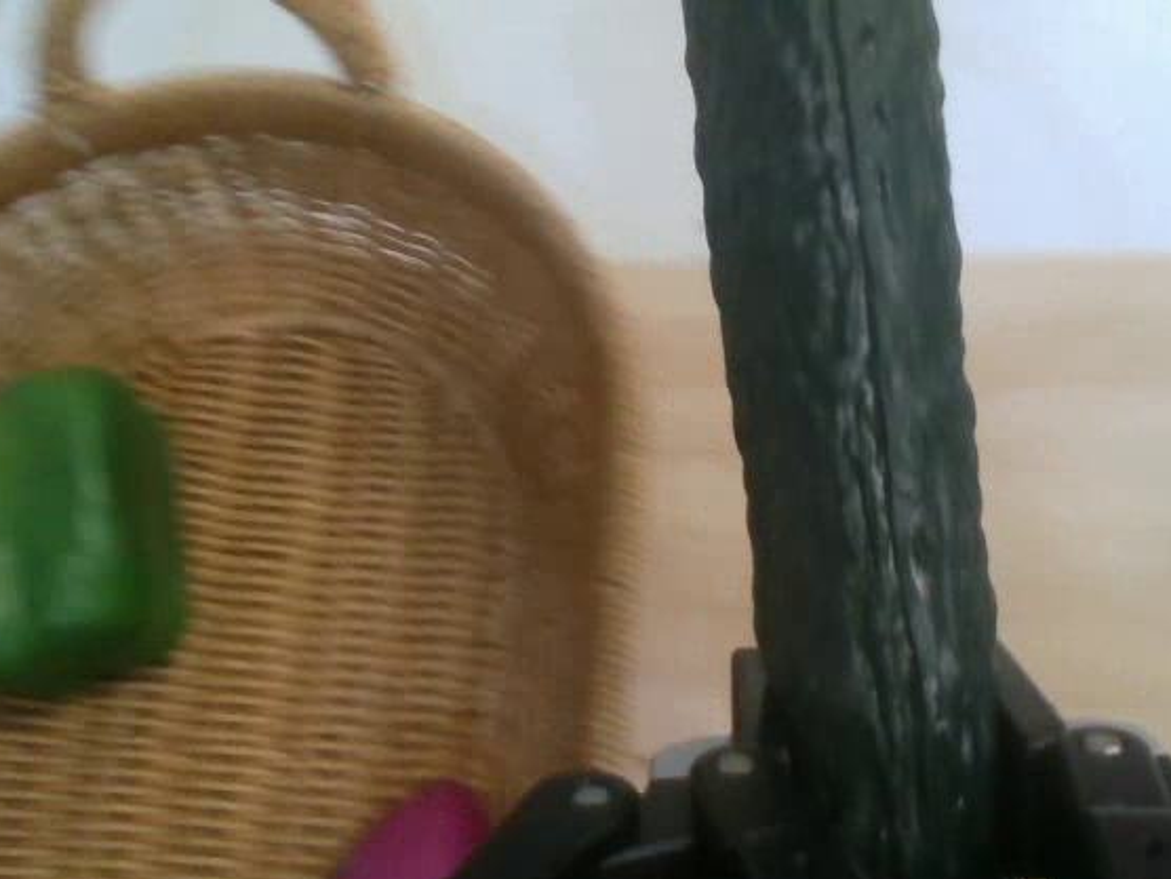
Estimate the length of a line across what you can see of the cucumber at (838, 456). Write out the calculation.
True size ≈ 2.7 cm
Edges: (744, 466), (974, 442)
Size in pixels = √((974 - 744)² + (466 - 442)²) = 231 px
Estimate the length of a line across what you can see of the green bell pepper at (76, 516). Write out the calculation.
True size ≈ 9.0 cm
Edges: (76, 367), (76, 692)
Size in pixels = 692 - 367 = 325 px
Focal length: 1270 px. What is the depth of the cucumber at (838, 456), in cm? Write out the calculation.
Distance = focal length × true size / size in pixels = 1270 × 2.7 / 231 = 14.8 cm
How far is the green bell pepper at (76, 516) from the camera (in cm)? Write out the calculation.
Distance = focal length × true size / size in pixels = 1270 × 9.0 / 325 = 35.2 cm
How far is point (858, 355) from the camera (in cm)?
14.1
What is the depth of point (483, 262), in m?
0.389
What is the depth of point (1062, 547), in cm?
36.8
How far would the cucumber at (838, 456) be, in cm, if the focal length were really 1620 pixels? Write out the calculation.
Distance = focal length × true size / size in pixels = 1620 × 2.7 / 231 = 18.9 cm
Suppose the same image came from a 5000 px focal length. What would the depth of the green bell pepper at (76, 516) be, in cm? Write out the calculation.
Distance = focal length × true size / size in pixels = 5000 × 9.0 / 325 = 138.5 cm
